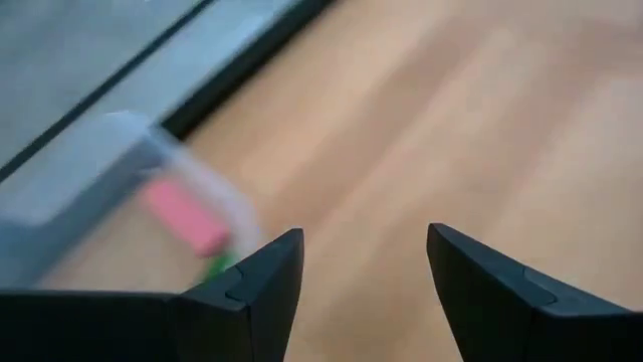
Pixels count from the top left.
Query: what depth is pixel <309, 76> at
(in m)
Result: 0.300
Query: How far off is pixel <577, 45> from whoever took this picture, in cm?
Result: 27.9
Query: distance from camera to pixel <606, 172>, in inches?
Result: 9.3
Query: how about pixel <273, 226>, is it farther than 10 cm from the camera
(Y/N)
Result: Y.
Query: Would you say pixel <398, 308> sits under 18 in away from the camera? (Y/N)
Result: Y.
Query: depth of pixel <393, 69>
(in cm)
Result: 29.2
